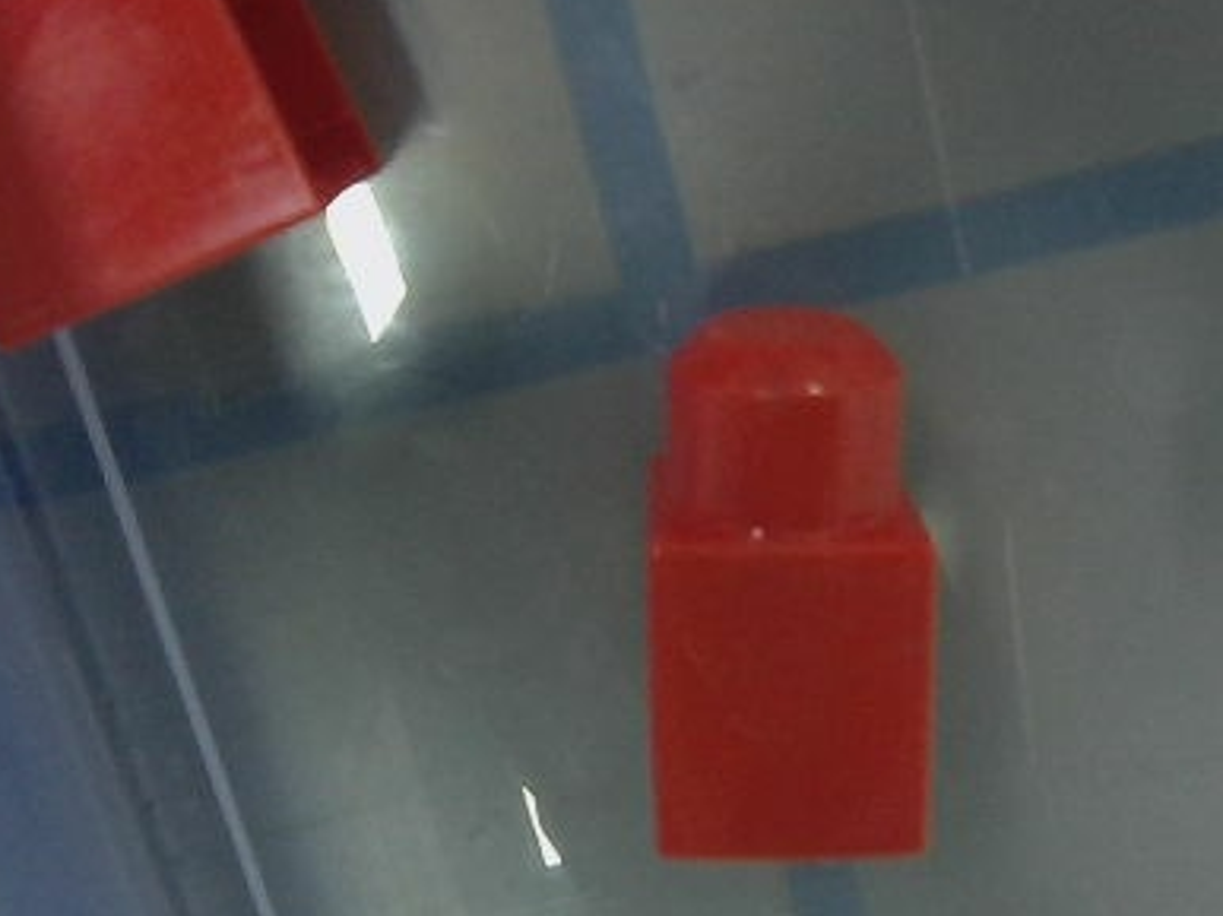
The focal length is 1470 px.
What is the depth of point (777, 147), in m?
0.18
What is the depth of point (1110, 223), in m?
0.18
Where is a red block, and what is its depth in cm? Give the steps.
Location: (796, 629)
Endpoints: (793, 309), (793, 860)
Apparent span = 860 - 309 = 551 px
Physical span: about 6.2 cm
Distance = focal length * physical span / apparent span = 1470 * 6.2 / 551 = 16.5 cm
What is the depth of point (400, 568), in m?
0.19
